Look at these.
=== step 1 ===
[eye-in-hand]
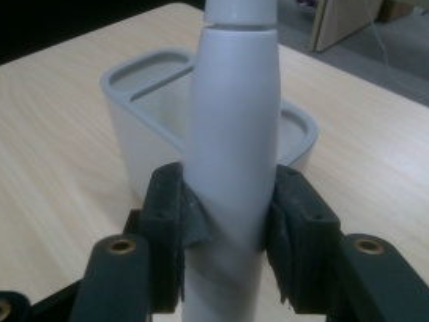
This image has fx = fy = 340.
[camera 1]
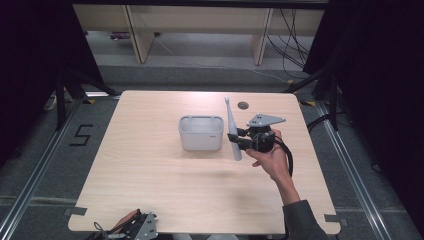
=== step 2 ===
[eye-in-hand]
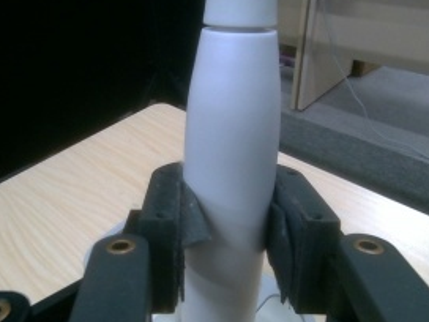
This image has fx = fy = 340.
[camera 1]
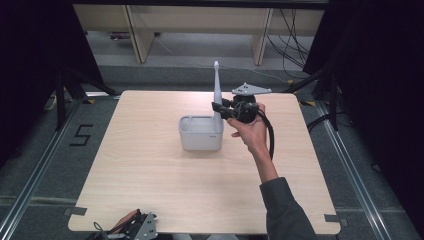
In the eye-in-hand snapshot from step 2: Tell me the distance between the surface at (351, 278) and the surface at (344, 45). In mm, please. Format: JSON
{"result_mm": 1737}
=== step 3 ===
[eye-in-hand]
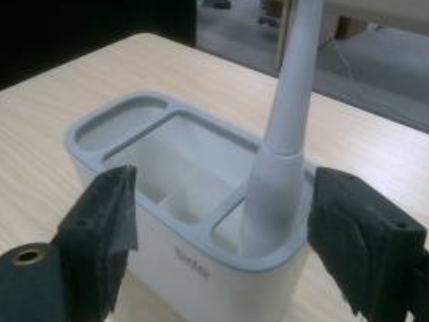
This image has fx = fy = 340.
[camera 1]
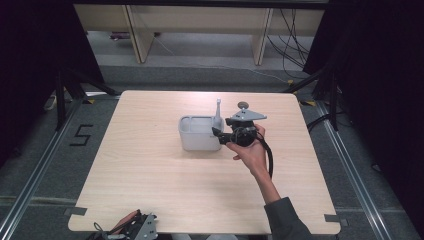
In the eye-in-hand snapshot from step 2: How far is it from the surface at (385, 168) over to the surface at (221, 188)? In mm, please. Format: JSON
{"result_mm": 1668}
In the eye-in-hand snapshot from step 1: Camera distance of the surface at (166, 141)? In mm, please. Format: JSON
{"result_mm": 199}
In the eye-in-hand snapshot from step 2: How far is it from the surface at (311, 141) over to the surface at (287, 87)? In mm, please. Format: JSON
{"result_mm": 566}
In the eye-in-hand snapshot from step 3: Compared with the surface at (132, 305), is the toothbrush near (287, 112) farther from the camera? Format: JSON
{"result": false}
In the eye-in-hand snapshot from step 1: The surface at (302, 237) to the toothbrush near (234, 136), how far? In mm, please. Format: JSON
{"result_mm": 27}
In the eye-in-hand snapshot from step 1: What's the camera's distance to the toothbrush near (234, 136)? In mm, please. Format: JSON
{"result_mm": 81}
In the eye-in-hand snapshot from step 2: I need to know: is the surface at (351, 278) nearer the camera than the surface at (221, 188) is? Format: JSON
{"result": true}
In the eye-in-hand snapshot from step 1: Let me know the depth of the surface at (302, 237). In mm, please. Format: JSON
{"result_mm": 75}
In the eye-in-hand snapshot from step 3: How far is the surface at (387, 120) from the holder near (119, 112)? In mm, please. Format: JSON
{"result_mm": 325}
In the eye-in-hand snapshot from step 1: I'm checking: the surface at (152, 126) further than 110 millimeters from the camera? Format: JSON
{"result": true}
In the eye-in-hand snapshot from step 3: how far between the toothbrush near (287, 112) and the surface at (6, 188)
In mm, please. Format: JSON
{"result_mm": 302}
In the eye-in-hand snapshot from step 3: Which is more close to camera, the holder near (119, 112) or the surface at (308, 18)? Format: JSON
{"result": "surface at (308, 18)"}
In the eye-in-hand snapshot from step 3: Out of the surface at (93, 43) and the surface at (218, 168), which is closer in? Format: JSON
{"result": "surface at (218, 168)"}
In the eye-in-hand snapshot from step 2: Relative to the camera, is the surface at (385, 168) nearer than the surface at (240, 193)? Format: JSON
{"result": false}
